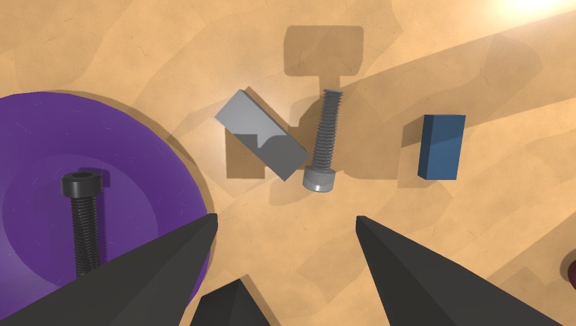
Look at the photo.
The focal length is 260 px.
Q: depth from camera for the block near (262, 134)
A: 18.6cm
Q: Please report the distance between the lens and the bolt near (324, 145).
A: 19.8cm
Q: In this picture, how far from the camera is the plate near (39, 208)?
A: 21.9cm
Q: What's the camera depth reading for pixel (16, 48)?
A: 19.5cm
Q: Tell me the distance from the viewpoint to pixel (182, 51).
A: 19.8cm
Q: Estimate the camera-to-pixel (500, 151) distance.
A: 22.2cm
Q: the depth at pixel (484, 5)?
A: 19.6cm
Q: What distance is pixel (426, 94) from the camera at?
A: 21.0cm
